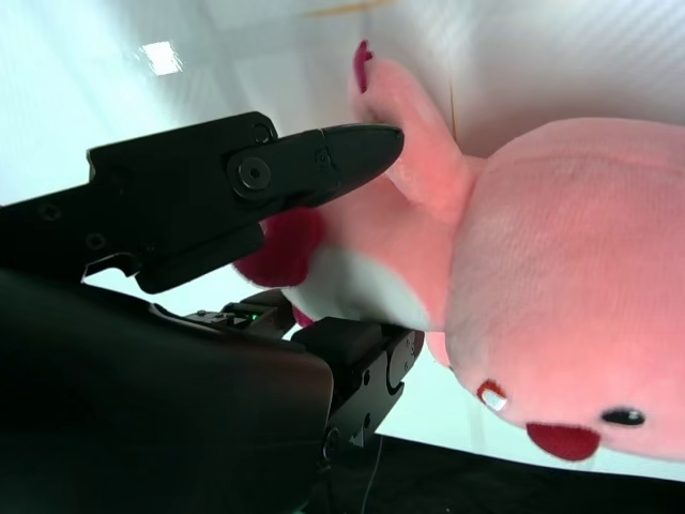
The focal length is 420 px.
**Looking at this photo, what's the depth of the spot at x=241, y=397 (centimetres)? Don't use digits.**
Seven centimetres

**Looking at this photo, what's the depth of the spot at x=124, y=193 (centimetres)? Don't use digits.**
Seven centimetres

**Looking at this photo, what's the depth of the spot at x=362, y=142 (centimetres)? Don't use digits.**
Eleven centimetres

